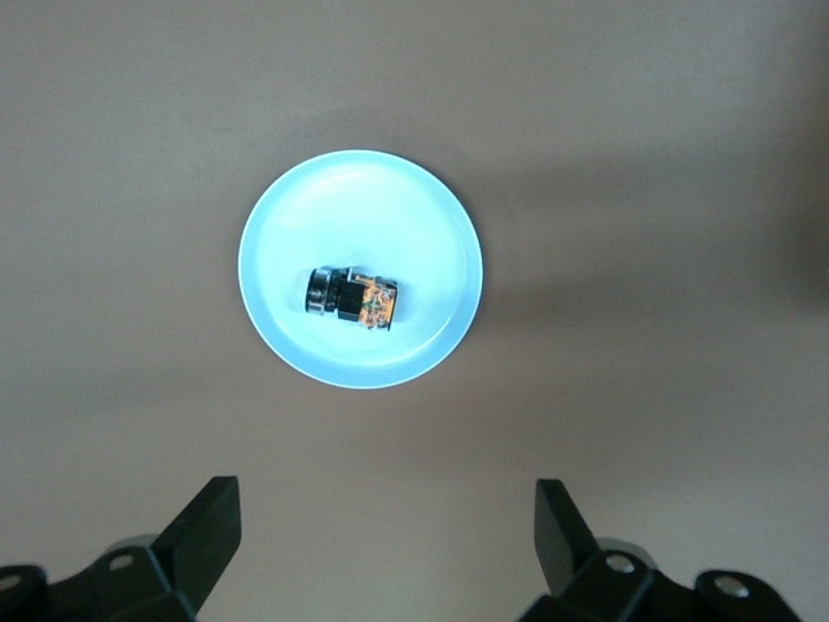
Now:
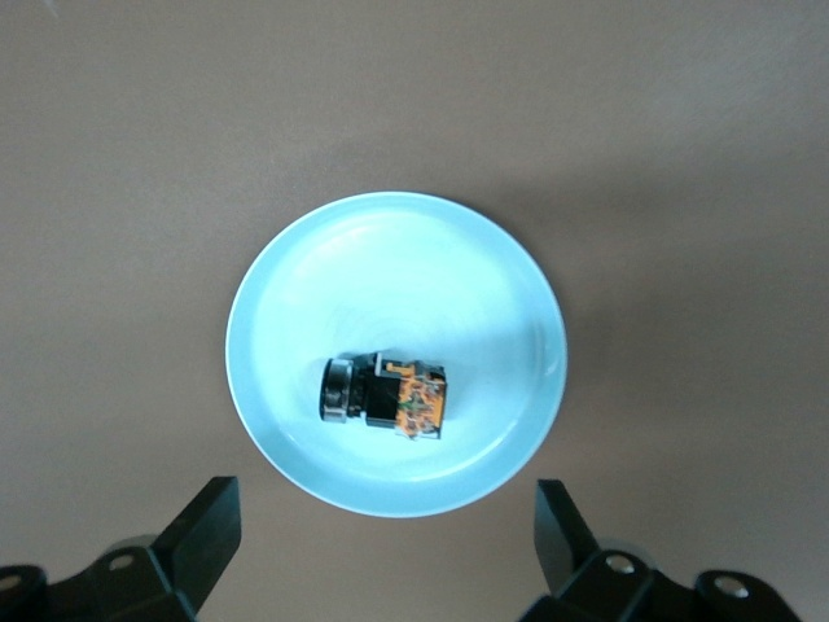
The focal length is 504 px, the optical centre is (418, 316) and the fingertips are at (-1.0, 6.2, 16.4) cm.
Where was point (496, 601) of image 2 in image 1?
[421, 459]
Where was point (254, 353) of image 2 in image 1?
[258, 262]
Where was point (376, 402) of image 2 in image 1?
[346, 301]
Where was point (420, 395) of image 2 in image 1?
[377, 298]
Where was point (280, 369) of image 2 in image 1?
[277, 276]
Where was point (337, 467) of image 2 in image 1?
[313, 350]
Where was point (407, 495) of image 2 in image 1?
[362, 374]
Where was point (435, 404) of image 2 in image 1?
[388, 306]
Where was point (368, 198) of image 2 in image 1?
[352, 154]
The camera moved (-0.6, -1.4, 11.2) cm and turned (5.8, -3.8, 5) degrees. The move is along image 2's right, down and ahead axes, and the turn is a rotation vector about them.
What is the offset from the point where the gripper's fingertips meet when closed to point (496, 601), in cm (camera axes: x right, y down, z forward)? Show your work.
Match in image 1: (421, 459)
Lens distortion: small
Corrected for the turn = (421, 459) rotated by (-5.8, 3.8, -5) degrees = (470, 514)
Disparity in y = 514 - 601 = -87 px
Pixels from centre = 514 - 316 = 198 px
Depth = (focal length · move down - pixels from centre · move ahead) / disparity = (504 · (-1.4) - 198 · 11.2) / (-87) = (-705.6 - 2217.6) / (-87) = -2923.2 / (-87) = 33.6 cm
Right of the camera ≈ 5.3 cm
Down from the camera ≈ 19.2 cm
From the fingertips = (right, down, depth) - fingertips = (5.3, 19.2, 33.6) - (-1.0, 6.2, 16.4) = (6.3, 13.0, 17.2) cm
If I closed now, would that point be between the fingertips? no
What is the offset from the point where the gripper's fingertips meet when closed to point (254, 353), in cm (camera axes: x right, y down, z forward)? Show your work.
Match in image 1: (258, 262)
Lens distortion: small
Corrected for the turn = (258, 262) rotated by (-5.8, 3.8, -5) degrees = (293, 326)
Disparity in x = 293 - 254 = 39 px
Pixels from centre = 293 - 418 = -125 px
Depth = (focal length · move right - pixels from centre · move ahead) / disparity = (504 · (-0.6) - (-125) · 11.2) / 39 = (-302.4 - (-1400)) / 39 = 1097.6 / 39 = 28.1 cm
Right of the camera = (x - centre x) · depth / focal length = (254 - 418) · 28.1 / 504 = -9.1 cm
Down from the camera = (y - centre y) · depth / focal length = (353 - 316) · 28.1 / 504 = 2.1 cm
From the fingertips = (right, down, depth) - fingertips = (-9.1, 2.1, 28.1) - (-1.0, 6.2, 16.4) = (-8.1, -4.1, 11.7) cm
If I closed now, would that point be between the fingertips? no
